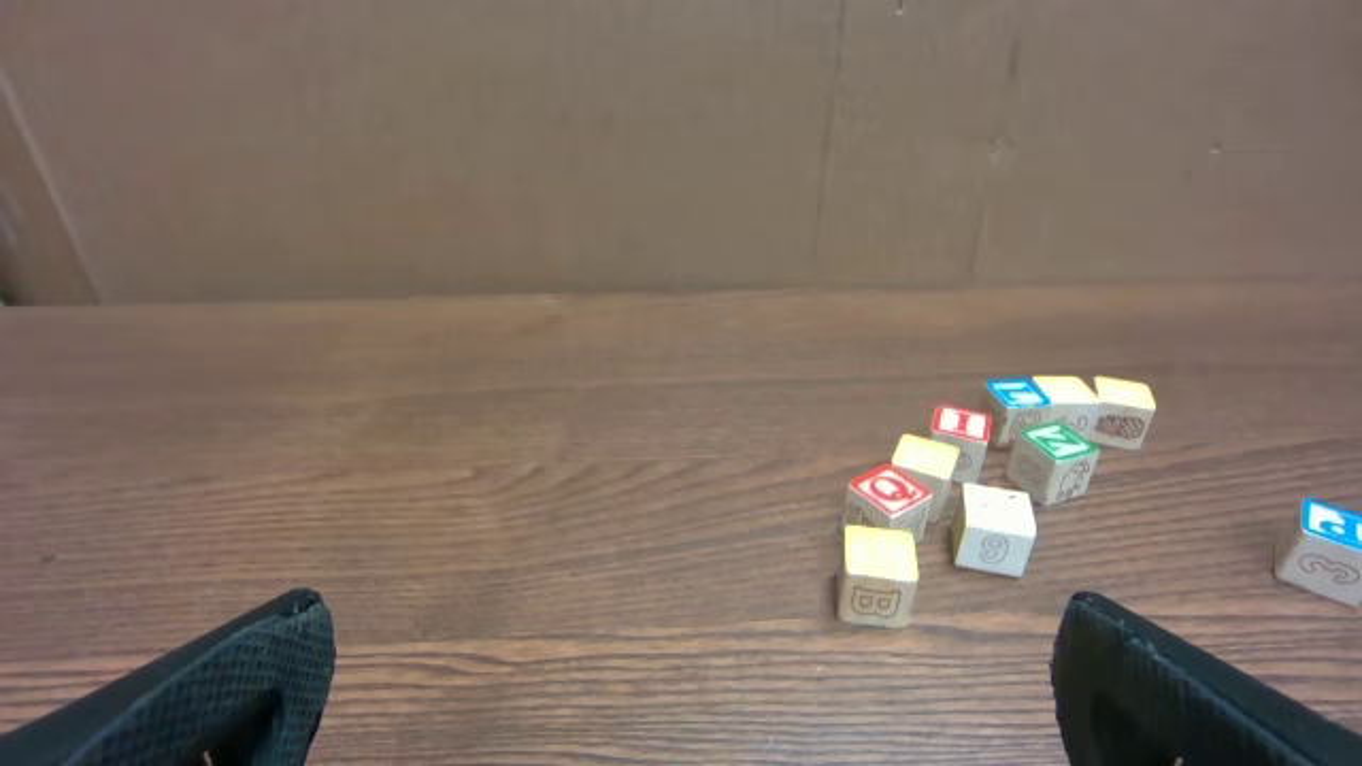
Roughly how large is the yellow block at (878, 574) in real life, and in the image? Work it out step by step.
Actual span: about 4.2 cm
Endpoints: (874, 626), (883, 529)
Span in pixels = sqrt((883 - 874)^2 + (626 - 529)^2) = 97 px
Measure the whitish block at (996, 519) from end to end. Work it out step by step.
Actual span: about 3.9 cm
Endpoints: (987, 571), (1002, 489)
Span in pixels = sqrt((1002 - 987)^2 + (571 - 489)^2) = 83 px
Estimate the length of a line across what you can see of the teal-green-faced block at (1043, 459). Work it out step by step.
Actual span: about 4.2 cm
Endpoints: (1018, 443), (1086, 487)
Span in pixels = sqrt((1086 - 1018)^2 + (487 - 443)^2) = 81 px
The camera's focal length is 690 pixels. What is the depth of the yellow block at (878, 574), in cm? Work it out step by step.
Depth = focal length * actual span / span in pixels = 690 * 4.2 / 97 = 29.9 cm
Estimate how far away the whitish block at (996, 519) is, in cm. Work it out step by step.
Depth = focal length * actual span / span in pixels = 690 * 3.9 / 83 = 32.4 cm
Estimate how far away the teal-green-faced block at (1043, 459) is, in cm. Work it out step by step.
Depth = focal length * actual span / span in pixels = 690 * 4.2 / 81 = 35.8 cm
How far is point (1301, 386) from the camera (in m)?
0.477
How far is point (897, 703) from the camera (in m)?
0.269
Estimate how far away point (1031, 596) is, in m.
0.315
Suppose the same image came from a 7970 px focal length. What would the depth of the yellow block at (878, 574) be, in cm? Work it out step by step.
Depth = focal length * actual span / span in pixels = 7970 * 4.2 / 97 = 345.1 cm
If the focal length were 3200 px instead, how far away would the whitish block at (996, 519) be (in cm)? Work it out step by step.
Depth = focal length * actual span / span in pixels = 3200 * 3.9 / 83 = 150.4 cm
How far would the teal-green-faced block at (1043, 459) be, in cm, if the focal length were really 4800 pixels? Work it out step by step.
Depth = focal length * actual span / span in pixels = 4800 * 4.2 / 81 = 248.9 cm
